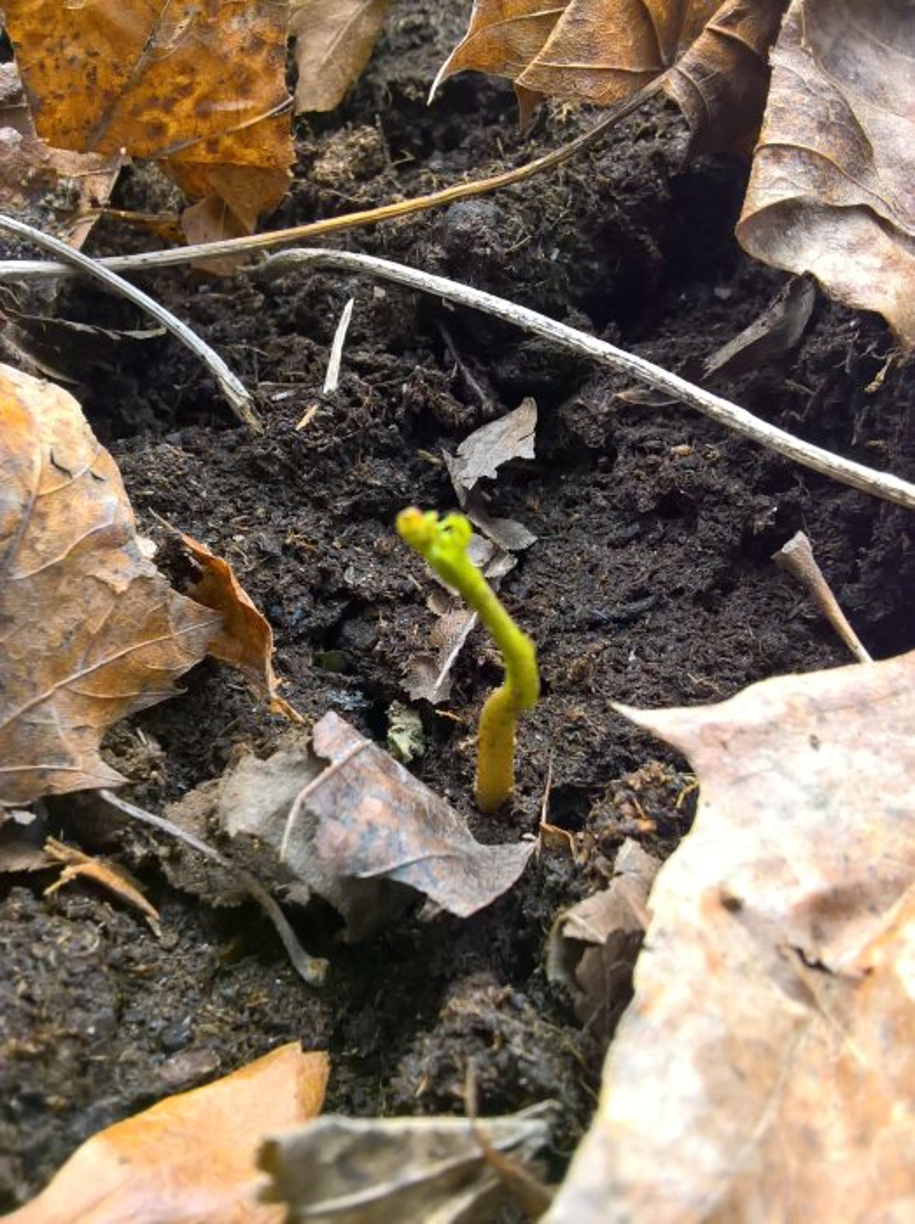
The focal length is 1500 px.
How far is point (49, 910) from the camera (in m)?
0.185
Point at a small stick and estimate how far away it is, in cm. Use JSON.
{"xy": [244, 878], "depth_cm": 19.1}
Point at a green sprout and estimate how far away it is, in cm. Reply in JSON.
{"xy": [506, 639], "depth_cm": 17.4}
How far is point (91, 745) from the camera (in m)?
0.195
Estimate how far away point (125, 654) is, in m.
0.201
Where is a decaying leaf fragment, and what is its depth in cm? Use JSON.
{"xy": [363, 829], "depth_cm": 18.1}
